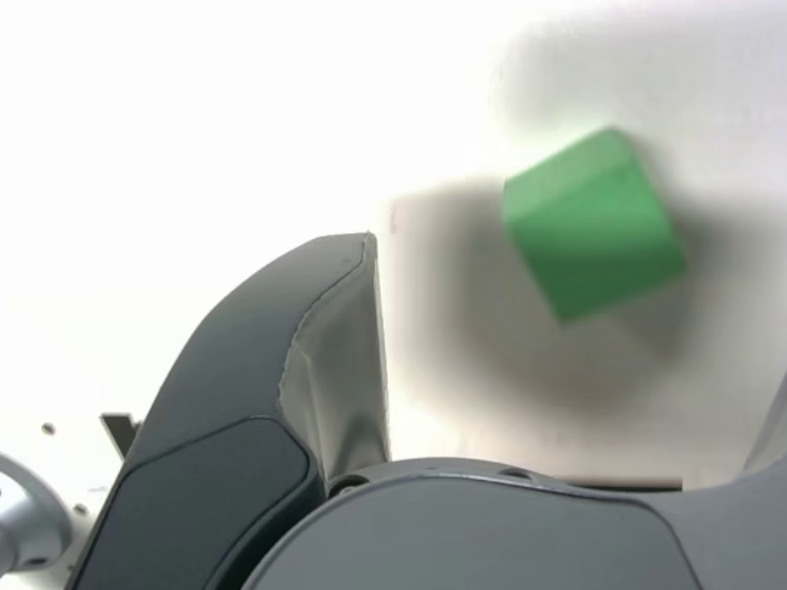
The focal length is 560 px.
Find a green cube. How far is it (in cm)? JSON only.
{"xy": [588, 225], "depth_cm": 16.1}
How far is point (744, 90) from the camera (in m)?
0.169
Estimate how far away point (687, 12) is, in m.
0.162
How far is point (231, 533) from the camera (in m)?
0.063
